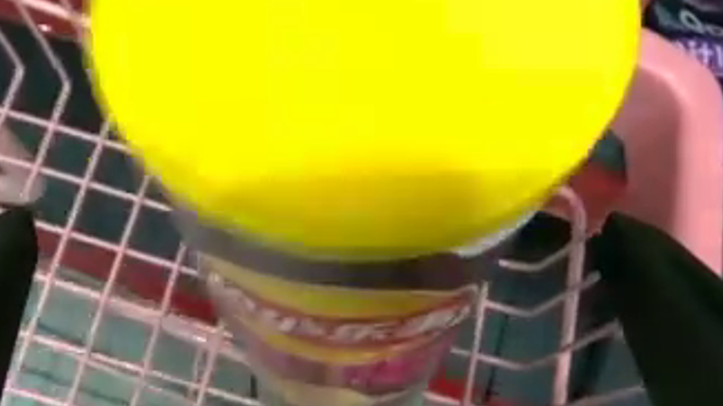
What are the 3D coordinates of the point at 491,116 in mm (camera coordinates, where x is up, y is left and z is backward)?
(9, -13, -78)

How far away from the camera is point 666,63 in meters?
0.195

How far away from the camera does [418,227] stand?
0.075 meters

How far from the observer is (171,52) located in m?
0.075

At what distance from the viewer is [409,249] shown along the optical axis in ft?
0.250

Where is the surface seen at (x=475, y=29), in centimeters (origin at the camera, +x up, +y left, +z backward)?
(1.8, -1.2, -8.0)

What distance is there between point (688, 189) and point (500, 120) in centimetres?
13.0

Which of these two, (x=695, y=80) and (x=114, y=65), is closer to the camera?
(x=114, y=65)

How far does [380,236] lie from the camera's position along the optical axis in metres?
0.075

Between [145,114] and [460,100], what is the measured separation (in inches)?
1.29

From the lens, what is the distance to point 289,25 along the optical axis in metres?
0.076

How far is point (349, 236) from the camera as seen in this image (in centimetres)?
7.4

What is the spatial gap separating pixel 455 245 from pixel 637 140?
14.5 centimetres

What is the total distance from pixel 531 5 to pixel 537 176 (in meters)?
0.019

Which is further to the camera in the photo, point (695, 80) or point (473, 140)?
point (695, 80)

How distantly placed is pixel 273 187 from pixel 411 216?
0.014 m

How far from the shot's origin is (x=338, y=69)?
0.248 feet

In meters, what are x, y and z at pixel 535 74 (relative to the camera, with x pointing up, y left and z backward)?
(0.013, -0.018, -0.080)

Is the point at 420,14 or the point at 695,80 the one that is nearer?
the point at 420,14

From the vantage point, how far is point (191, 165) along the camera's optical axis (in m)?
0.074

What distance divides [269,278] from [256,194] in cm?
1.7
